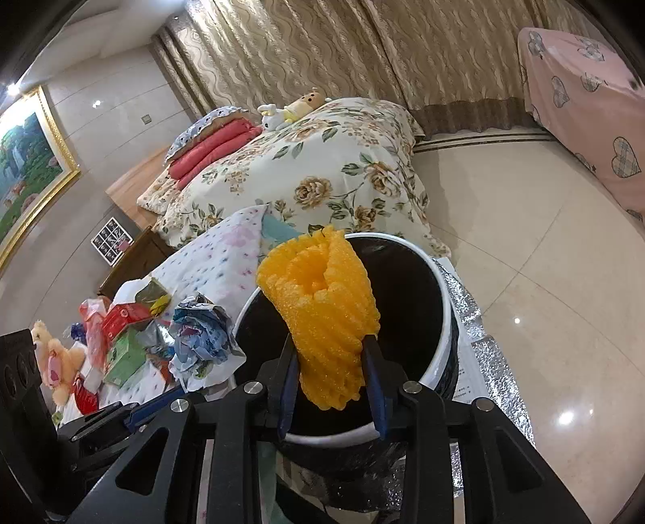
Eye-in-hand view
**Question:** The point at [197, 196] further away than the point at [430, 100]?
(A) Yes (B) No
**Answer:** B

**Question:** Compute the norm of the vector from the point at [120, 263] to the point at [265, 325].
(A) 3070 mm (B) 6735 mm (C) 1400 mm
**Answer:** C

**Question:** Could you estimate how far the point at [265, 325] is from the camera?
(A) 131 mm (B) 66 mm (C) 33 mm (D) 259 mm
**Answer:** D

